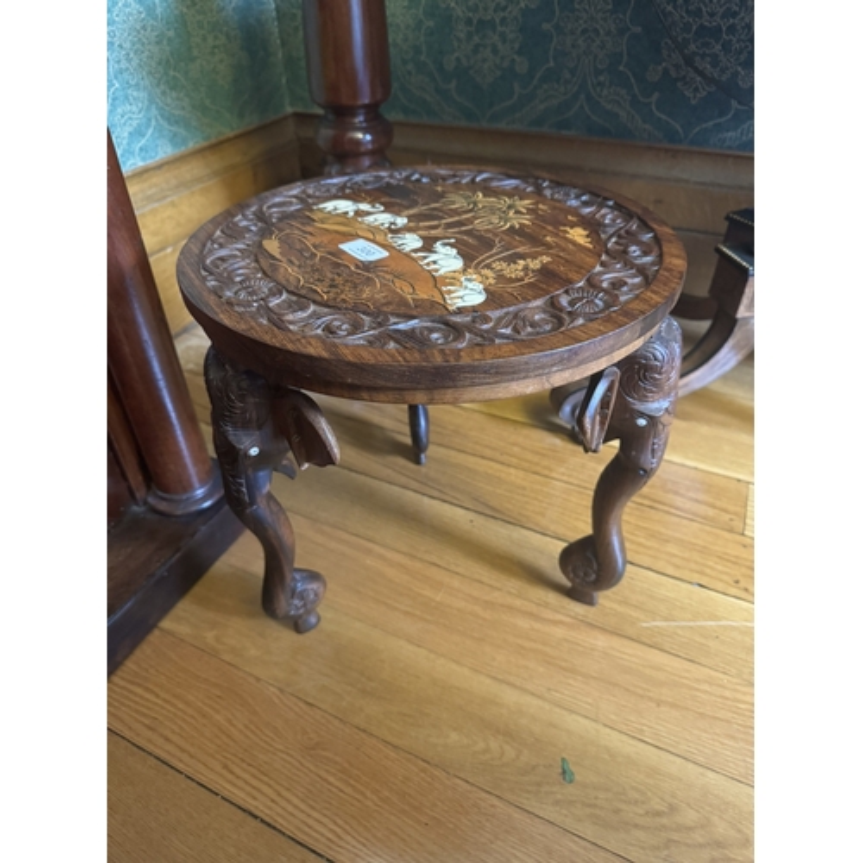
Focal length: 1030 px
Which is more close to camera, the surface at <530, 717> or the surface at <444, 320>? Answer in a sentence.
It looks like the surface at <444, 320> is nearer.
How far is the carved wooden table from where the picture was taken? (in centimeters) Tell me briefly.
Approximately 74.4 cm.
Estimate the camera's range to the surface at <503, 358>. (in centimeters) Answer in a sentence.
Its depth is about 71.1 cm.
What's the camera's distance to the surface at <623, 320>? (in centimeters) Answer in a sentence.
The surface at <623, 320> sits about 74.4 cm away.
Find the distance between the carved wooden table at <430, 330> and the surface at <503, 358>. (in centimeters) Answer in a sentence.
It comes to 6.4 cm.
